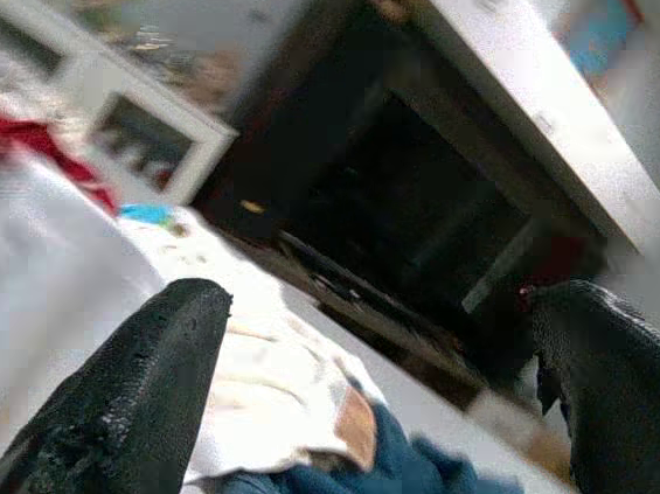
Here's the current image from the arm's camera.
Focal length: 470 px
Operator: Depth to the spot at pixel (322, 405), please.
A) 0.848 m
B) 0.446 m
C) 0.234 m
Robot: B) 0.446 m
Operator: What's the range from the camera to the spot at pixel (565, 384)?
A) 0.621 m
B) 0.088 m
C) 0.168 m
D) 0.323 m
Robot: B) 0.088 m
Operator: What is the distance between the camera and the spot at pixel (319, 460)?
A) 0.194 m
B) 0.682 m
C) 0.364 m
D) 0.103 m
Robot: C) 0.364 m
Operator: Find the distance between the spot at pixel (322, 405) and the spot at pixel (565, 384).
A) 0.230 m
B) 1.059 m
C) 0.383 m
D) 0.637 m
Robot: C) 0.383 m
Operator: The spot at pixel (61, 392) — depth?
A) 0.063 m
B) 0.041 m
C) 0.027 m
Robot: A) 0.063 m
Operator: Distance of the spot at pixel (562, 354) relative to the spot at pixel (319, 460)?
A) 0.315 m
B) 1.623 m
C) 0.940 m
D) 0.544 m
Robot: A) 0.315 m
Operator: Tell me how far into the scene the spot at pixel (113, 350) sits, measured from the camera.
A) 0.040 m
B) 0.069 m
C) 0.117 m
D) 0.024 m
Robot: B) 0.069 m
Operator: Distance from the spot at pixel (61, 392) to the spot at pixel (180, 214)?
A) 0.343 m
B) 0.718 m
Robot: B) 0.718 m
